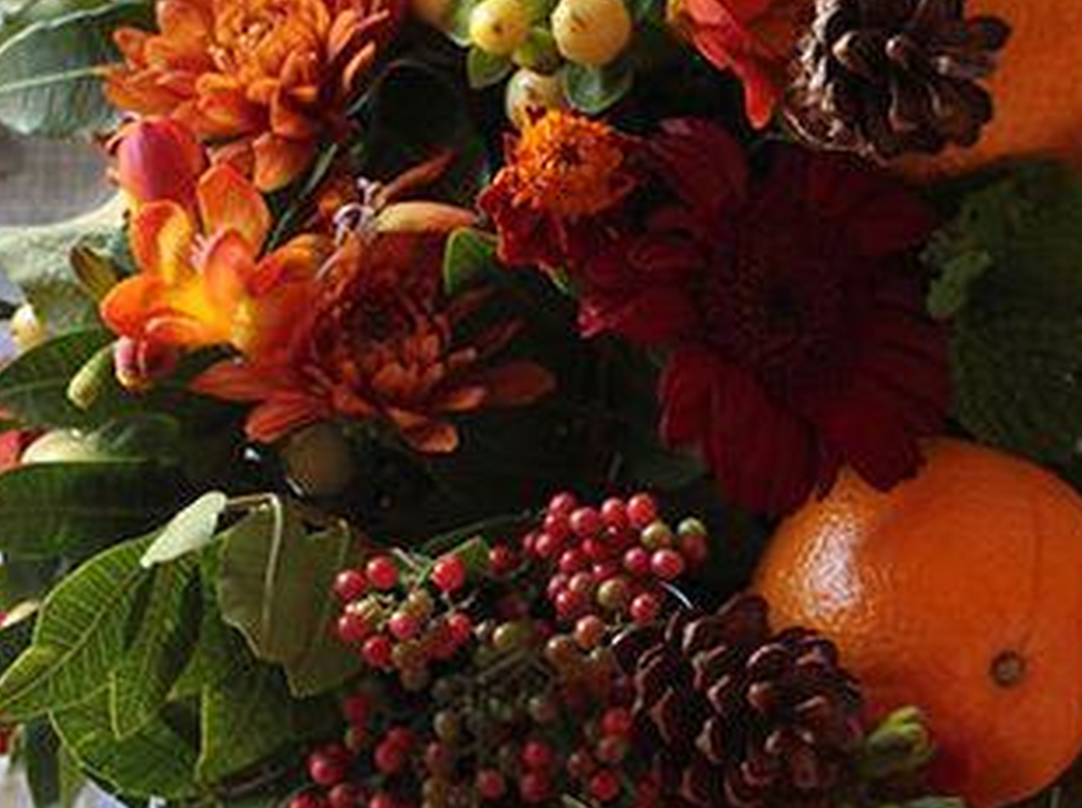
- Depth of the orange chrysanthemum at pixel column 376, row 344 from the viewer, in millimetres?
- 849 mm
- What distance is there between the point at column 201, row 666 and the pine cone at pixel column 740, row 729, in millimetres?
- 108 mm
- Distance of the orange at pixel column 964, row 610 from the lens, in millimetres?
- 847 mm
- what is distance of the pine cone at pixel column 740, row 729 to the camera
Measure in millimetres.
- 808 mm
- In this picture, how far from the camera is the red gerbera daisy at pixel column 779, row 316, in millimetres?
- 843 mm
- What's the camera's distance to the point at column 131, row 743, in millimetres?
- 861 mm
